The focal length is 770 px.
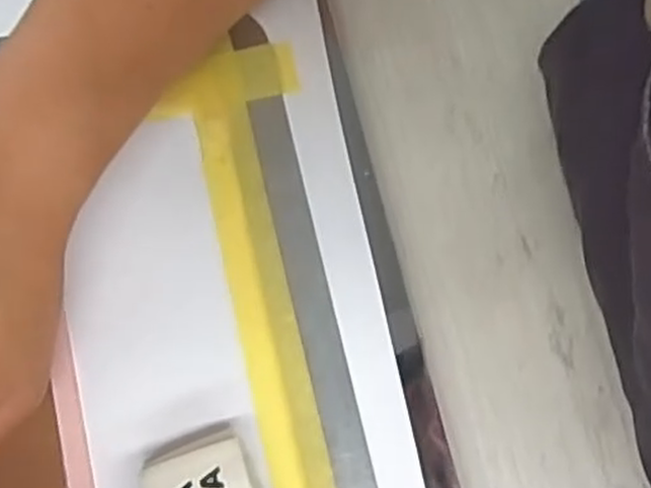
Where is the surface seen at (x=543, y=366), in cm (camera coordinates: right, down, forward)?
(9.2, 5.2, 32.7)

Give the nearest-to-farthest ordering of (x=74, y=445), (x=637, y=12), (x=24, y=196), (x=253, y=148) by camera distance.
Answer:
(x=637, y=12), (x=24, y=196), (x=74, y=445), (x=253, y=148)

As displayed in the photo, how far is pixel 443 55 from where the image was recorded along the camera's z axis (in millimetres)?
365

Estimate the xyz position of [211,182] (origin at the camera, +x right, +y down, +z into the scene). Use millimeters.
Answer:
(-50, -26, 334)

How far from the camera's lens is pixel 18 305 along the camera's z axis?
268mm

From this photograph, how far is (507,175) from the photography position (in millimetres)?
350

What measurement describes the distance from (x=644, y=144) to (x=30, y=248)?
0.200 m

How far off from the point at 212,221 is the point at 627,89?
0.170m

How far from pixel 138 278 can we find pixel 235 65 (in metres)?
0.103

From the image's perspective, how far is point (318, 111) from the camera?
1.121ft

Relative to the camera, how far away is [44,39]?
0.889 ft

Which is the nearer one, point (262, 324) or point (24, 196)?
point (24, 196)

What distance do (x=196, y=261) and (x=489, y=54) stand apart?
164 millimetres

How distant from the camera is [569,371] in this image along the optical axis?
1.067 feet

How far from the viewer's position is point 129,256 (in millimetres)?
328

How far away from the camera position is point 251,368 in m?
0.307

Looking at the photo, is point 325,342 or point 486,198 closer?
point 325,342

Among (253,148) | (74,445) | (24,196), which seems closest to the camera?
(24,196)

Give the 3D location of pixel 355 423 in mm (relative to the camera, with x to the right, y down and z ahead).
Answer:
(12, 71, 300)

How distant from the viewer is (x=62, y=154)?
27.1 centimetres

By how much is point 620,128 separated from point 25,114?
0.196 meters

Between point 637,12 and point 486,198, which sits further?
point 486,198
